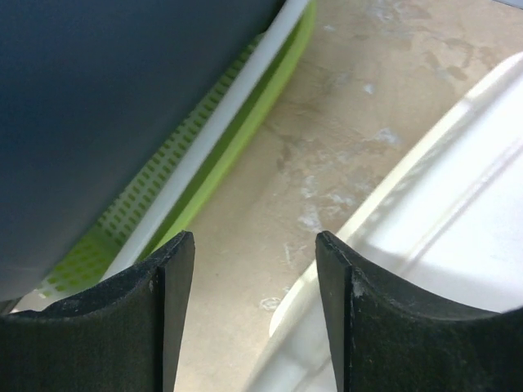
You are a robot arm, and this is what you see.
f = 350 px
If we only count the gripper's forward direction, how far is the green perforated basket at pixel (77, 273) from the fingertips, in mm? Estimated 63 millimeters.
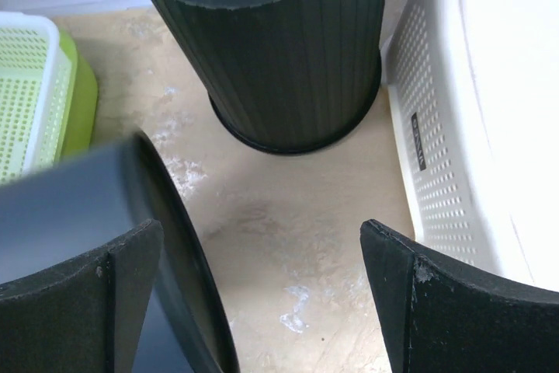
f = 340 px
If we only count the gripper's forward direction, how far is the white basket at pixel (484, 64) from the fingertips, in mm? Estimated 138 millimeters.
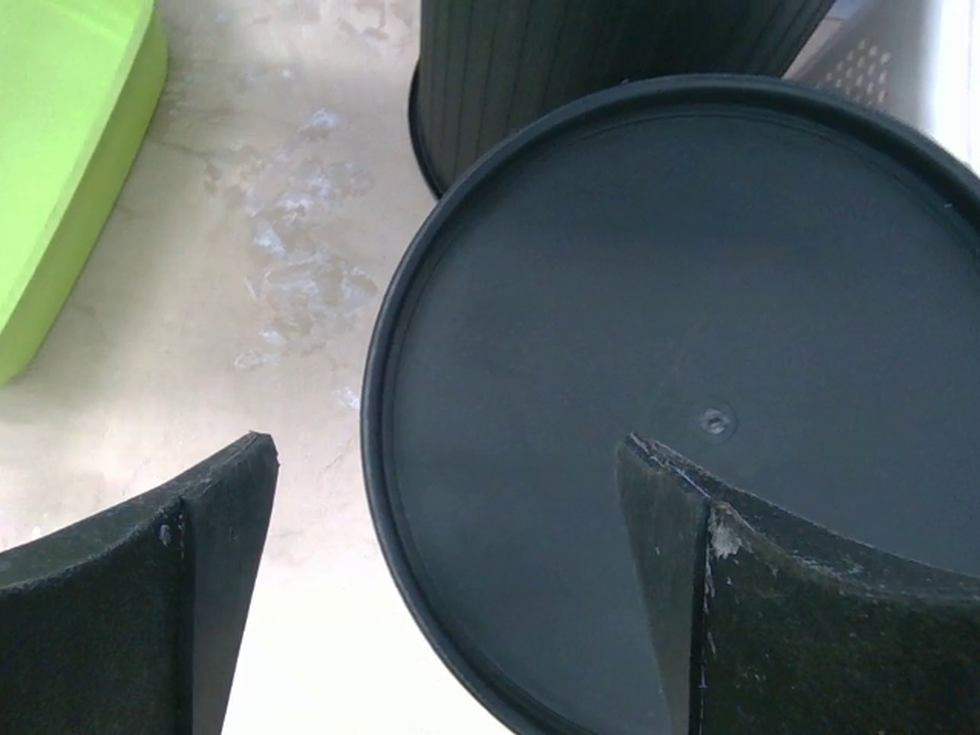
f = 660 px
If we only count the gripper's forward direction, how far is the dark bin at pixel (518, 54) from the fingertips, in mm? Estimated 198 millimeters.
